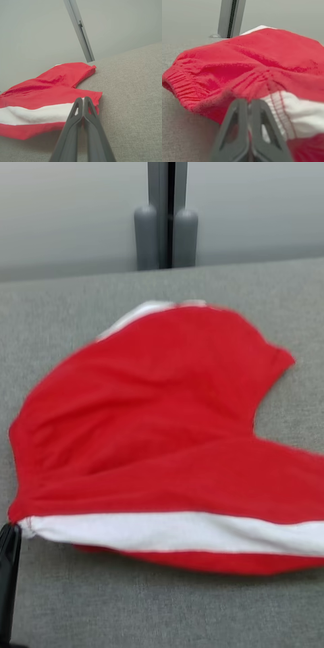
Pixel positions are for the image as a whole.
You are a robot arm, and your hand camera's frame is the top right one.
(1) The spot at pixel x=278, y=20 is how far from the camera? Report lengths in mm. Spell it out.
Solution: Seven hundred ninety-five millimetres.
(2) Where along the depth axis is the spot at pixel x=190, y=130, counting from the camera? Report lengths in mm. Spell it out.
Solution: Two hundred forty-nine millimetres.
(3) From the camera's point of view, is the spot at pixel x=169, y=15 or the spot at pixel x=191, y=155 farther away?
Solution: The spot at pixel x=169, y=15.
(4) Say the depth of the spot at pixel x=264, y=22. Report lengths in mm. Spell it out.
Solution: Seven hundred eighty-eight millimetres.
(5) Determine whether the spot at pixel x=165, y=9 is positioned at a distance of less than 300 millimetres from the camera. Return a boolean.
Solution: False
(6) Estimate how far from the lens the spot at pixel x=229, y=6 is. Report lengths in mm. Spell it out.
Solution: Seven hundred fifty-nine millimetres.
